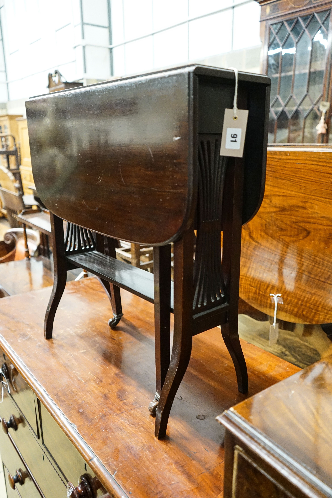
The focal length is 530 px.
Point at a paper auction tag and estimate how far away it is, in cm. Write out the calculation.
Location: (234, 133)
Opposite edges: (230, 156), (237, 109)
Span in the image = √((237 - 230)² + (156 - 109)²) = 48 px
Physical span ≈ 8.5 cm
Depth = focal length × physical span / span in the image = 530 × 8.5 / 48 = 93.9 cm
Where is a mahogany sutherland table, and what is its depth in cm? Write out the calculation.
Location: (154, 198)
Opposite edges: (133, 76), (166, 432)
Span in the image = √((166 - 133)² + (432 - 76)²) = 358 px
Physical span ≈ 68.9 cm
Depth = focal length × physical span / span in the image = 530 × 68.9 / 358 = 102.0 cm
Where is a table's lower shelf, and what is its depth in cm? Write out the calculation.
Location: (118, 273)
Opposite edges: (72, 254), (172, 297)
Span in the image = √((172 - 72)² + (297 - 254)²) = 109 px
Physical span ≈ 26.4 cm
Depth = focal length × physical span / span in the image = 530 × 26.4 / 109 = 128.4 cm
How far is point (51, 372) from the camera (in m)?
1.27
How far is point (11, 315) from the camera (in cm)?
159.7
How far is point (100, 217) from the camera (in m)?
1.11
